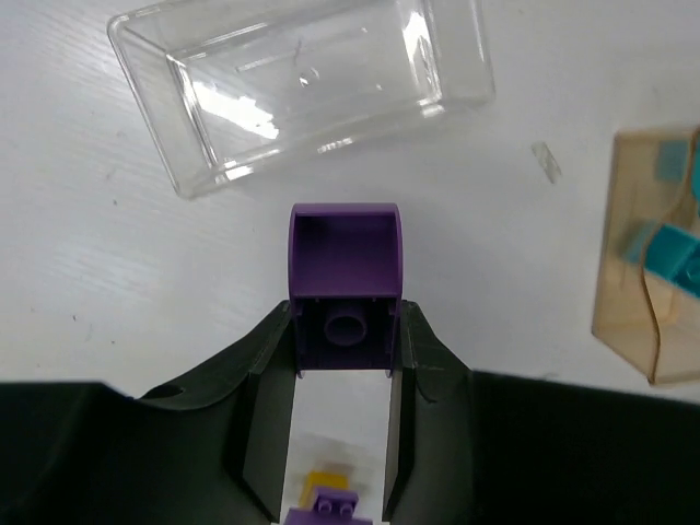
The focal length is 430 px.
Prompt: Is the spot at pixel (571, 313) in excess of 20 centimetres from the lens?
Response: yes

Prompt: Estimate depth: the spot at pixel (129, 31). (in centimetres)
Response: Estimated at 23.3 centimetres.

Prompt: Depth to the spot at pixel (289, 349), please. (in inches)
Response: Looks like 4.0 inches.

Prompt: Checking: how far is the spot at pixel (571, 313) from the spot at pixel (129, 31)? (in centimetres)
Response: They're about 34.4 centimetres apart.

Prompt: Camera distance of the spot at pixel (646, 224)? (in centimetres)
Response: Roughly 28.7 centimetres.

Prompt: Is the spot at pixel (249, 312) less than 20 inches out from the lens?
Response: yes

